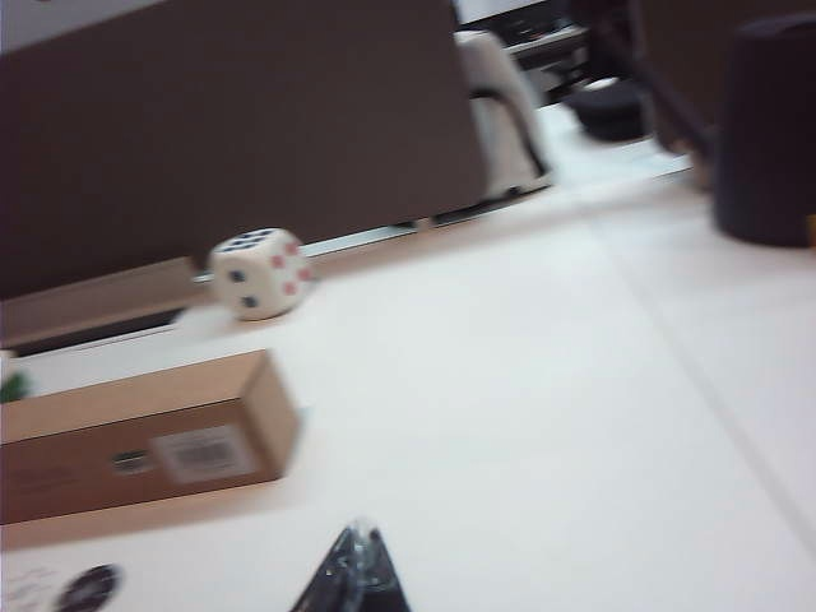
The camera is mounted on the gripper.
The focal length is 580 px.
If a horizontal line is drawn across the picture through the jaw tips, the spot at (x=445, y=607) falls below it.
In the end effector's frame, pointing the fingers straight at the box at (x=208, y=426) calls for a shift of 5 inches to the left and 7 inches down.
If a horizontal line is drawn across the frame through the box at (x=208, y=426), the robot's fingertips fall below it.
